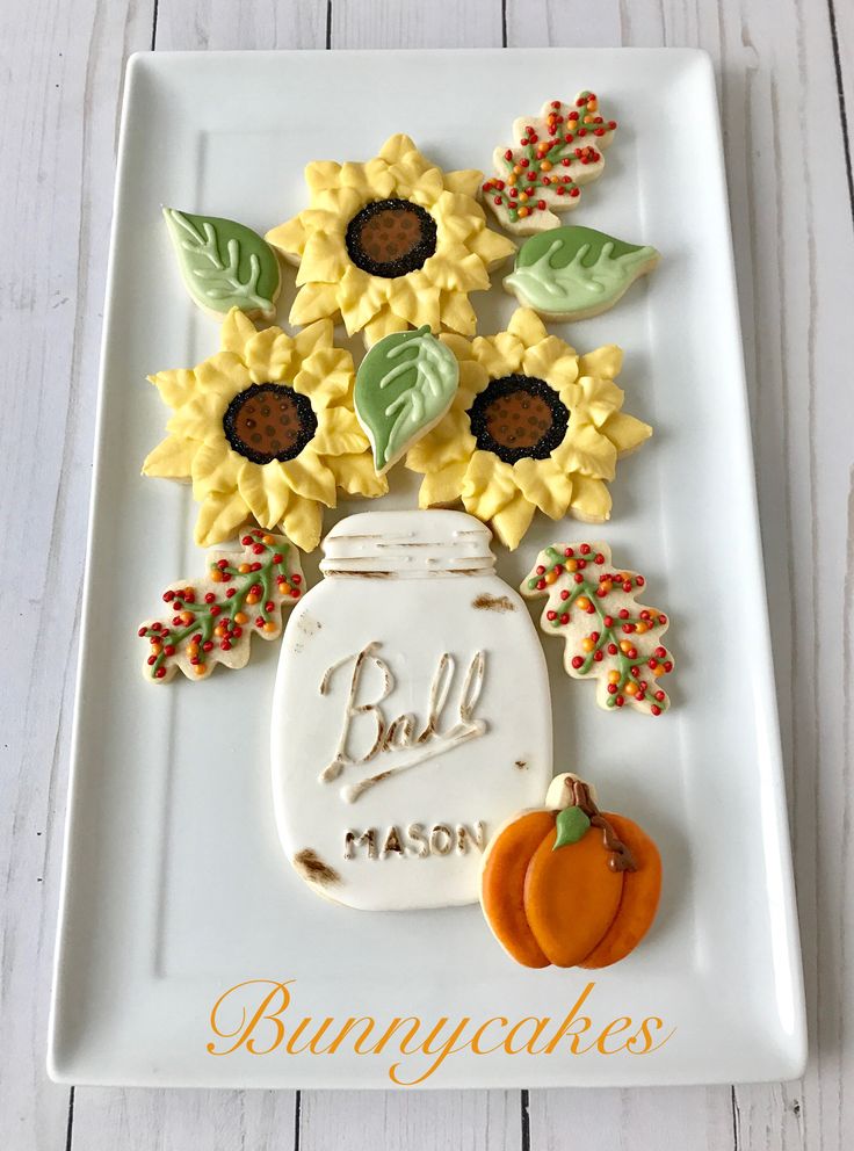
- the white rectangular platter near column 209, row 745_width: 0.24 meters.
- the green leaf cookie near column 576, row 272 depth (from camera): 0.57 meters.
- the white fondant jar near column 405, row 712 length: 0.13 meters.
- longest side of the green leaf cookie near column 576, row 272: 0.06 meters.
